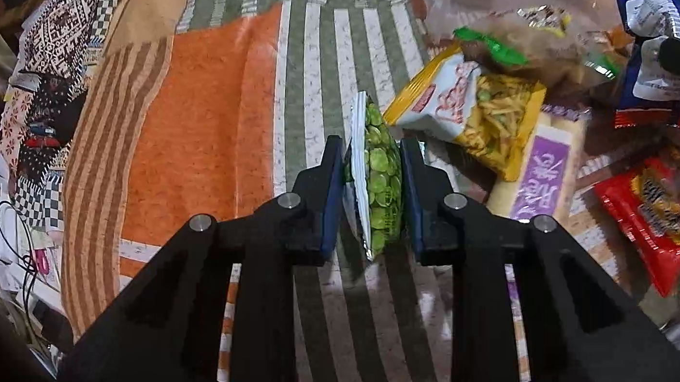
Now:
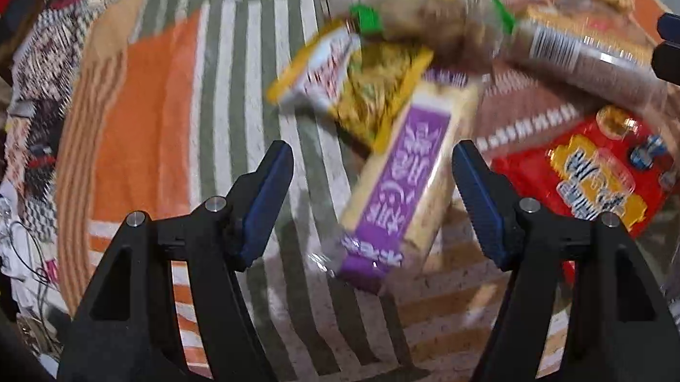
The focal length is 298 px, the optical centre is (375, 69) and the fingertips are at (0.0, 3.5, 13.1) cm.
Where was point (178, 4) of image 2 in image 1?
out of view
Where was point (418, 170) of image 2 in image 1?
[548, 195]
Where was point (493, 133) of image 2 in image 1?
[585, 163]
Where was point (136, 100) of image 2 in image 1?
[186, 96]
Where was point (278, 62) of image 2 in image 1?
[376, 79]
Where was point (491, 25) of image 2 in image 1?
[595, 66]
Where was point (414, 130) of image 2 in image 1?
[541, 158]
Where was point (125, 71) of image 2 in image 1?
[169, 62]
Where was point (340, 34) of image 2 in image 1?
[459, 60]
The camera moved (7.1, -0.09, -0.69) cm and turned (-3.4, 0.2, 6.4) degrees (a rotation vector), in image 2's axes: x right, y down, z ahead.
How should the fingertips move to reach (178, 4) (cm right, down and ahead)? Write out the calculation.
In image 1: out of view, so can't triangulate
Depth by eye ≈ 24.6 cm
Right of the camera ≈ -19.8 cm
Down from the camera ≈ -6.6 cm
Offset = (right, down, depth) - fingertips = (-19.8, -6.6, 24.6) - (0.0, 3.5, 13.1) = (-19.8, -10.1, 11.5) cm
Is that point where the fingertips would close? no
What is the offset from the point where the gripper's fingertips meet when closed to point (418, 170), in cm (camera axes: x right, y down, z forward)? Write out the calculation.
In image 1: (548, 195)
Lens distortion: too large to triangulate
Depth by eye ≈ 12.9 cm
Right of the camera ≈ 2.0 cm
Down from the camera ≈ 4.6 cm
Offset = (right, down, depth) - fingertips = (2.0, 4.6, 12.9) - (0.0, 3.5, 13.1) = (2.0, 1.1, -0.2) cm
Is that point where the fingertips would close? maybe
